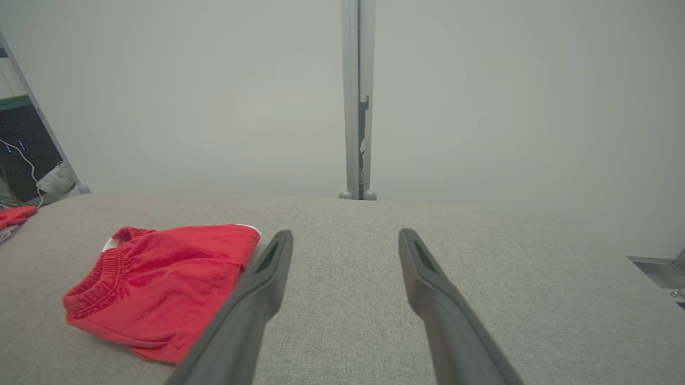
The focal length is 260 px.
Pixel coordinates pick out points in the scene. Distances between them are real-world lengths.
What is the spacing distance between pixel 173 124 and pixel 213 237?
659 millimetres

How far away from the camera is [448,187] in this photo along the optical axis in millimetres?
749

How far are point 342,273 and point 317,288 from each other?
1.38 inches

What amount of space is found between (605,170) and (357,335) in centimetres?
80.9

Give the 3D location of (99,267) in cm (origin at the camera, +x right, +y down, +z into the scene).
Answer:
(-24.8, 5.5, 26.3)

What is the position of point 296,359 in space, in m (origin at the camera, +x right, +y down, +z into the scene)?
(-0.039, 0.123, 0.221)

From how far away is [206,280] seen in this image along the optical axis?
0.251m

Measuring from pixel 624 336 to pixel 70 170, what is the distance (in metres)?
1.435

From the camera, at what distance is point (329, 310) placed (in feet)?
0.854

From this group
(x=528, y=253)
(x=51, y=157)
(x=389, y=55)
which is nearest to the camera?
(x=528, y=253)

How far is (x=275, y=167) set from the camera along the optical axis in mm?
789

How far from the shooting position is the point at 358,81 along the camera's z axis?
2.128ft

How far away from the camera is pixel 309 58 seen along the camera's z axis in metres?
0.629

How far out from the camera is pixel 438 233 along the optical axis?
1.240ft

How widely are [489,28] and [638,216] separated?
662mm

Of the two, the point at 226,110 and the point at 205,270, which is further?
the point at 226,110

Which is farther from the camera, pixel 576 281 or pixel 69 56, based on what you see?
pixel 69 56

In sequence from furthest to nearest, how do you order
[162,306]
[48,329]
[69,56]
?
[69,56] > [48,329] > [162,306]

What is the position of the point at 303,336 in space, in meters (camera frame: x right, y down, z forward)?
(-0.035, 0.112, 0.238)

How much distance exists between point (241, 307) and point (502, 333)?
0.253 metres

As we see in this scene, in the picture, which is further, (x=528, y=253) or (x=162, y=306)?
(x=528, y=253)

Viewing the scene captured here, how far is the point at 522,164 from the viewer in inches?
26.79

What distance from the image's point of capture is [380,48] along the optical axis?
23.70 inches
